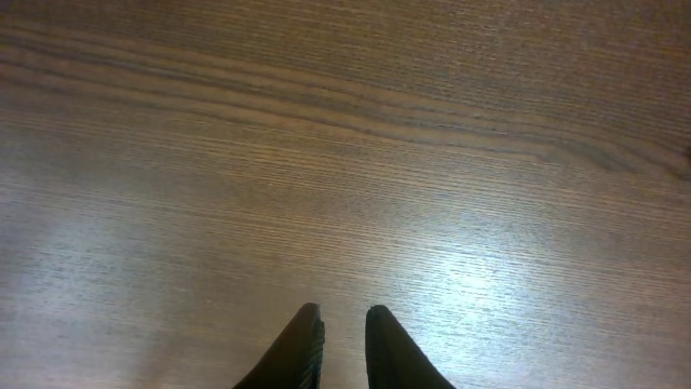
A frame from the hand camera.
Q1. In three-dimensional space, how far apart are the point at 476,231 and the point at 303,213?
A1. ~121 millimeters.

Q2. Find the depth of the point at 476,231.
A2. ~244 millimeters.

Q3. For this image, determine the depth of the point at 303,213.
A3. ~241 millimeters.

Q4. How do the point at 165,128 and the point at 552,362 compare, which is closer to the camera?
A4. The point at 165,128.

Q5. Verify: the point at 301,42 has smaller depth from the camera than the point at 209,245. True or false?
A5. True.

